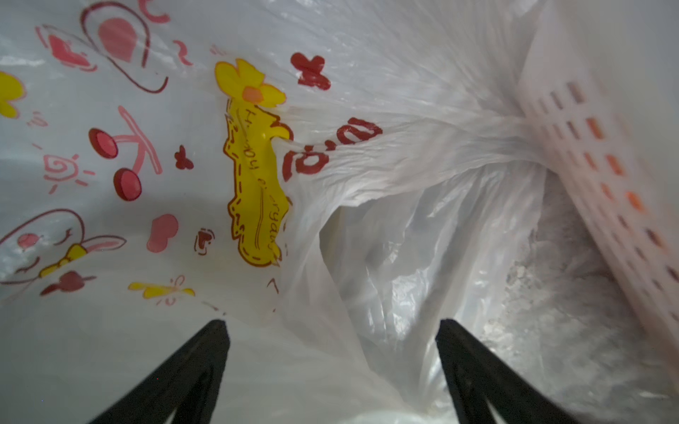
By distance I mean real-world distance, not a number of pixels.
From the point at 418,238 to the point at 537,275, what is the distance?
0.06 m

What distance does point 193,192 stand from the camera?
17.7 cm

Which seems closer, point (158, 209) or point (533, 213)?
point (533, 213)

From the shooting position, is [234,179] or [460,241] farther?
[234,179]

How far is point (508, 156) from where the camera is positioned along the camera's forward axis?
123 millimetres

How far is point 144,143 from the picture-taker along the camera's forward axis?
18.1 centimetres

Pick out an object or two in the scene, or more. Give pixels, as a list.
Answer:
- white plastic bag (367,73)

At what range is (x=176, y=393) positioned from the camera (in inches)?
2.68

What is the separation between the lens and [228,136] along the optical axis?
6.38 inches

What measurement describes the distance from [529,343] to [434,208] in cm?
8.4

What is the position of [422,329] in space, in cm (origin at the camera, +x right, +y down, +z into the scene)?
(5.3, 7.2, 14.2)

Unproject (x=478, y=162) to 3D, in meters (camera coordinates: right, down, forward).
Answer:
(0.077, -0.020, 0.127)

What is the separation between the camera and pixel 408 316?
0.471 feet

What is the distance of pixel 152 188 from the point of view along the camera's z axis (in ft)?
0.61

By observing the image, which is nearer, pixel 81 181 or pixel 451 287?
pixel 451 287

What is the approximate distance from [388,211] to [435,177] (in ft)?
0.10

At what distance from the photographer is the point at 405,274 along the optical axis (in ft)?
0.47

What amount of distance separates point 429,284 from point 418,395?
0.06 meters
